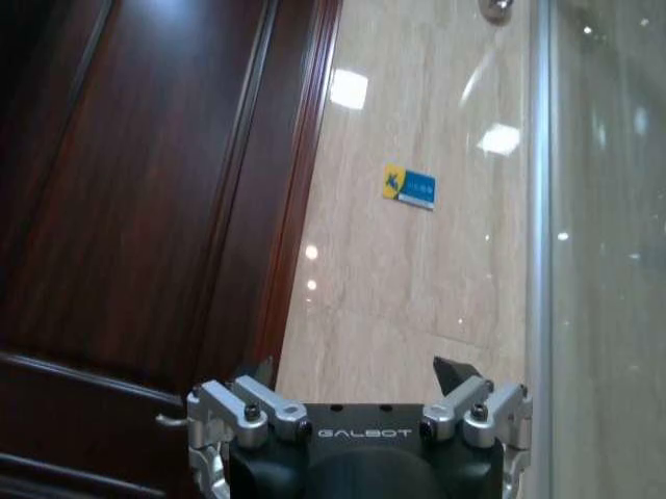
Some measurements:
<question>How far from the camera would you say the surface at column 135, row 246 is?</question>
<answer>Along the camera's viewing axis, the surface at column 135, row 246 is 0.786 m out.</answer>
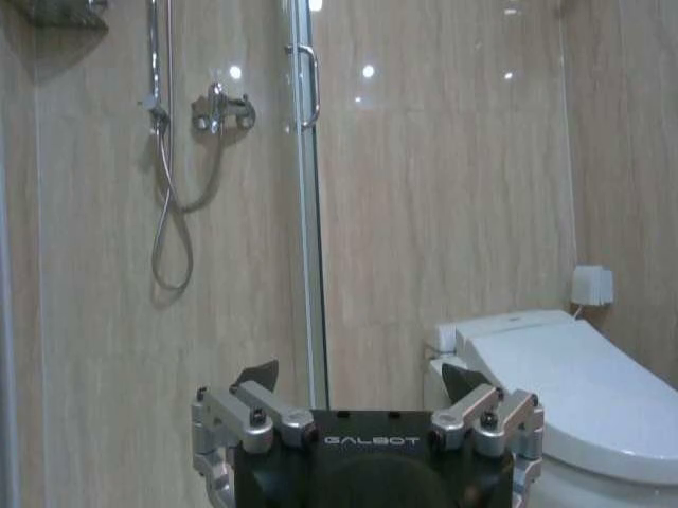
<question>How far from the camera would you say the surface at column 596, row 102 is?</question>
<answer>Along the camera's viewing axis, the surface at column 596, row 102 is 1.328 m out.</answer>
